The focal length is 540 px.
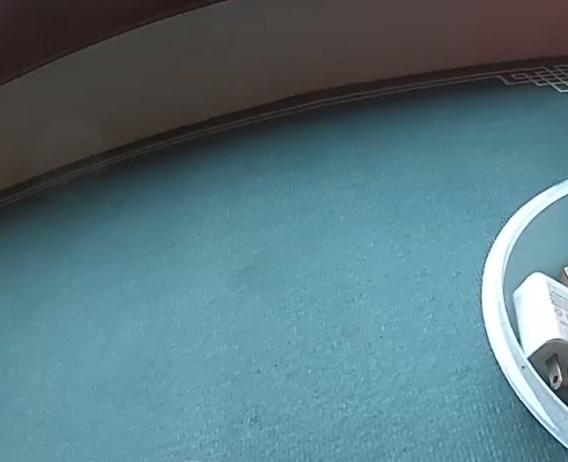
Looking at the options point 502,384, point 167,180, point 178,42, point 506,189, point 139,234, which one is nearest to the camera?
point 502,384

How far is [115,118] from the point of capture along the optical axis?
21.85 inches

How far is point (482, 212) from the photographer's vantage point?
0.325m

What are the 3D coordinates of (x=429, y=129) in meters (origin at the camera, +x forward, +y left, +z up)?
(0.435, -0.117, 0.086)

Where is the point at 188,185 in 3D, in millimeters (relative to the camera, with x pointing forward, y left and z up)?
(453, 82, 39)

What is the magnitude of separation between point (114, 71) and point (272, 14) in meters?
0.169

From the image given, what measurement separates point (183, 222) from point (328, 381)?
20.0 centimetres

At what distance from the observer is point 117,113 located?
55.3cm

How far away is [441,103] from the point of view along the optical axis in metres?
0.470

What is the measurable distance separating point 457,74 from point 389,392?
39.6 centimetres

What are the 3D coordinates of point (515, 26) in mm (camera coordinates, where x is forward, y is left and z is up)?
(510, -229, 226)

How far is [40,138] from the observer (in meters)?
0.560

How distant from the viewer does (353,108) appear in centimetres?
50.0

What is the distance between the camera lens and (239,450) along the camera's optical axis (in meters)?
0.228

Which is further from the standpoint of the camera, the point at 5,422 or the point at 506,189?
the point at 506,189

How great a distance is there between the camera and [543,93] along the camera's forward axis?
45.4cm

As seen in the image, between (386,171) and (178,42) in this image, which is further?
(178,42)

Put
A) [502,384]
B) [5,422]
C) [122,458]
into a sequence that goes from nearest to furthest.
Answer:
1. [502,384]
2. [122,458]
3. [5,422]

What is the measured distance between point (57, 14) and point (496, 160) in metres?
0.442

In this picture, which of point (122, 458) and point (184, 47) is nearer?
point (122, 458)

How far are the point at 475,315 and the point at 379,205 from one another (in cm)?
12.1

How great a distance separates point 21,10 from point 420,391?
522mm

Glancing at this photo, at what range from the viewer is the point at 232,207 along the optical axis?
404 mm
